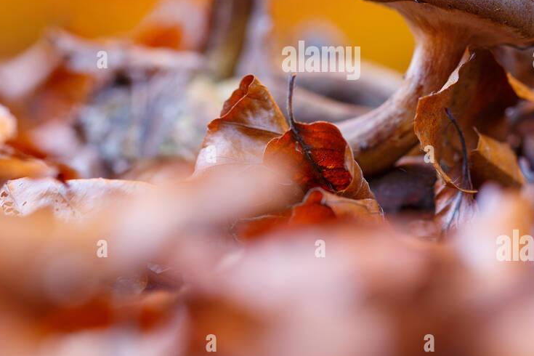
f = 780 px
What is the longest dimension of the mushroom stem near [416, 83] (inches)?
about 2.2 in
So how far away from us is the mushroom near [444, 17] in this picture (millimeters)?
about 229 mm
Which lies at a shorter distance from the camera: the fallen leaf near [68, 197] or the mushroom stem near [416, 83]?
the fallen leaf
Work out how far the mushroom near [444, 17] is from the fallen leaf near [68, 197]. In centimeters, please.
about 11.9 cm
